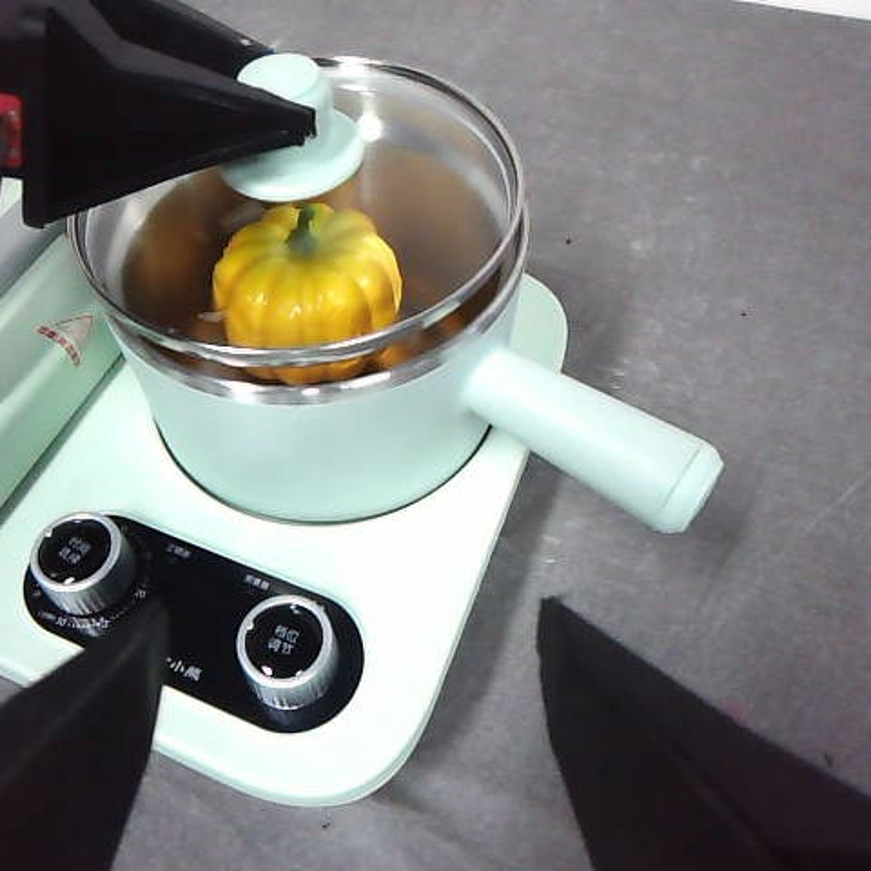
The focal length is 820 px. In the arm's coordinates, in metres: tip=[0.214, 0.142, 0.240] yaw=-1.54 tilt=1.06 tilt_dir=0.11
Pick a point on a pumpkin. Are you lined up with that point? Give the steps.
Pumpkin: at (307, 276)
Where the gripper would land, going straight down: below the image
Error right in the image ~ -0.031 m
Error up in the image ~ 0.200 m
Image right, in the arm's axes = (cos(yaw), sin(yaw)) = (cos(-1.54), sin(-1.54)) = (0.031, -1.000)
Image up, in the arm's axes = (-sin(yaw), cos(yaw)) = (1.000, 0.031)
Move = error right * image right + error up * image up = -0.031 * (0.031, -1.000) + 0.200 * (1.000, 0.031) = (0.199, 0.037) m
New position = tip + move = (0.214, 0.142) + (0.199, 0.037) = (0.413, 0.179) m
Length of the move = sqrt(0.199**2 + 0.037**2) = 0.202 m
Lined up (within 0.02 m)? 0.202 >= 0.02, so no
